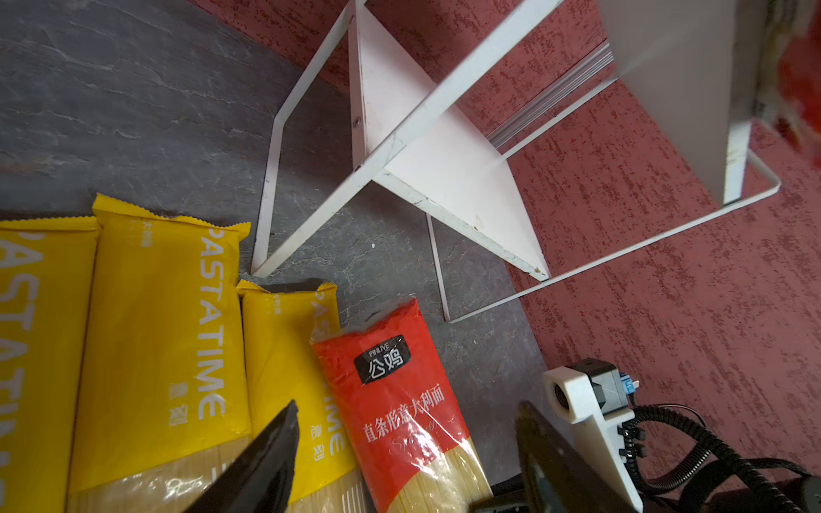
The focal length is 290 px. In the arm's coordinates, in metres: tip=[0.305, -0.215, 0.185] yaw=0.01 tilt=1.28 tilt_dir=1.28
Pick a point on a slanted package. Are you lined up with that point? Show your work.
Slanted package: pixel (163, 417)
Where the gripper would land if lowered vertically: (221, 462)
Gap right in the picture ≈ -0.045 m
Gap up in the picture ≈ 0.014 m
Picture right, in the arm's axes = (cos(yaw), sin(yaw)) = (cos(0.01), sin(0.01)) = (1.000, 0.010)
Picture up, in the arm's axes = (-sin(yaw), cos(yaw)) = (-0.010, 1.000)
Move = gap right * picture right + gap up * picture up = -0.045 * (1.000, 0.010) + 0.014 * (-0.010, 1.000) = (-0.045, 0.014) m
Goal = tip + move = (0.305, -0.215) + (-0.045, 0.014) = (0.260, -0.201) m
Distance to move = sqrt((-0.045)^2 + 0.014^2) = 0.047 m
Lined up (within 0.02 m)? 0.047 >= 0.02, so no
